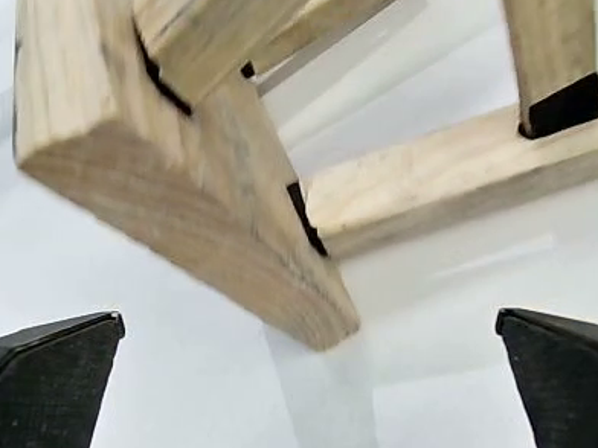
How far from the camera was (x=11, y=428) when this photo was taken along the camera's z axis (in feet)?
0.209

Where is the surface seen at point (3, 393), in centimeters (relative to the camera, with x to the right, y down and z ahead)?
(-4.1, 2.4, 6.3)

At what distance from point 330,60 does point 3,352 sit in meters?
0.242

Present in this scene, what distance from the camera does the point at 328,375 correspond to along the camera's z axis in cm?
17.8

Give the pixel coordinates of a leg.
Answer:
(560, 145)

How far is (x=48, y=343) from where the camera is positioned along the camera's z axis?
2.96 inches

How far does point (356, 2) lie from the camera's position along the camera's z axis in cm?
27.4

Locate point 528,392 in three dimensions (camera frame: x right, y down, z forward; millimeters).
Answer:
(45, 33, 85)

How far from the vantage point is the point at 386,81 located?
0.246 m

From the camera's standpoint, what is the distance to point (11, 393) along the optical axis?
0.213ft

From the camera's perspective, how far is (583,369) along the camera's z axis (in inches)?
2.65

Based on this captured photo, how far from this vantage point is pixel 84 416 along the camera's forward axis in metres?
0.083
